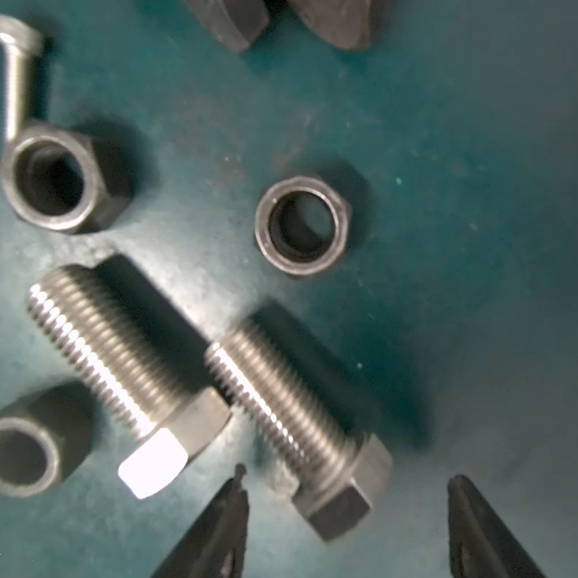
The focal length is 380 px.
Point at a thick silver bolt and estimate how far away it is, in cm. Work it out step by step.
Location: (341, 467)
Edge pixels: (228, 333), (367, 512)
Apparent size = √((367 - 228)² + (512 - 333)²) = 227 px
Real size ≈ 5.1 cm
Distance from the camera = focal length · real size / apparent size = 380 · 5.1 / 227 = 8.5 cm
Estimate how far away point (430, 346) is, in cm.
10.3
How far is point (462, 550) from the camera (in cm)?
8.4
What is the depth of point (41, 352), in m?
0.10
